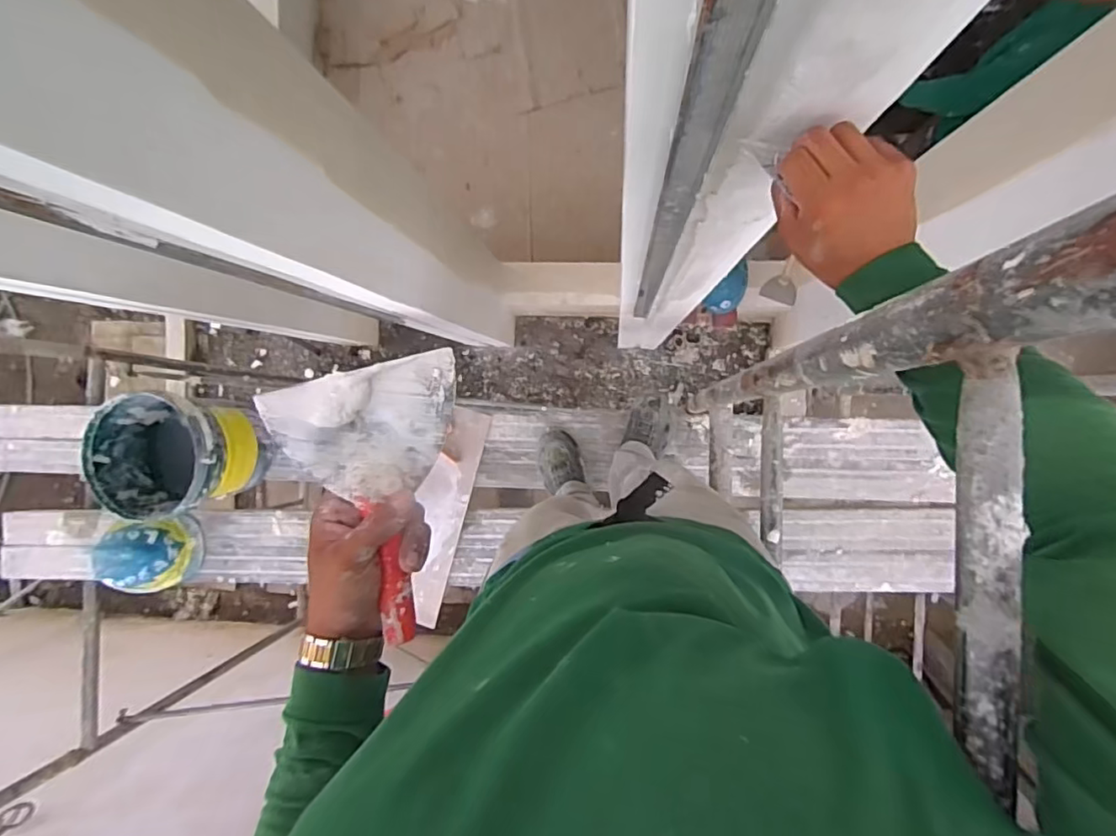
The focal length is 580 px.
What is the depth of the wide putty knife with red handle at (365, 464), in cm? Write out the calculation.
Opposite edges: (393, 359), (393, 645)
True size ≈ 21.0 cm
Apparent size = 645 - 359 = 286 px
Distance = focal length × true size / apparent size = 580 × 21.0 / 286 = 42.6 cm
